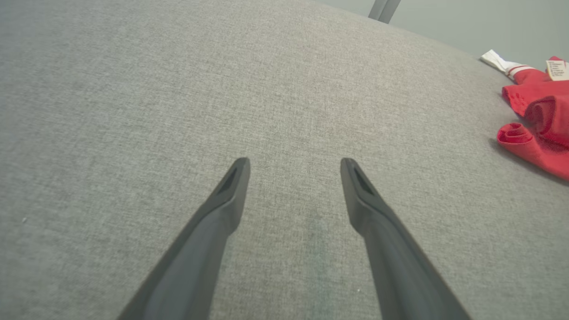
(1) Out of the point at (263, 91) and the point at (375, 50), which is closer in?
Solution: the point at (263, 91)
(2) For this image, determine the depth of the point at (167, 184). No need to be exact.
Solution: 13 cm
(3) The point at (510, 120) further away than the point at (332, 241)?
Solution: yes
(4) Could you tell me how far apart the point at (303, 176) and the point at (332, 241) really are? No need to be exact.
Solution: 4 cm
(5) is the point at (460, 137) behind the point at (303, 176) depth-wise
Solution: yes
